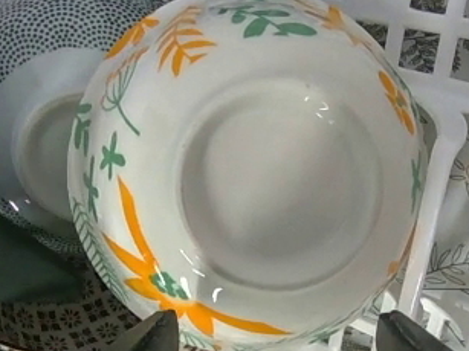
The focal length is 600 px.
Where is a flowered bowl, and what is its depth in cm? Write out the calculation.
Location: (246, 179)
Opposite edges: (90, 134), (415, 207)
Span in the image = √((415 − 90)² + (207 − 134)²) = 333 px
Real span ≈ 9.3 cm
Distance = focal length × real span ÷ span in the image = 600 × 9.3 ÷ 333 = 16.8 cm
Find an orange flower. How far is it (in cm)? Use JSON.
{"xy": [150, 283], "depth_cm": 16.6}
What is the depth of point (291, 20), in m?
0.156
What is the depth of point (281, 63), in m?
0.149
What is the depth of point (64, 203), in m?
0.210
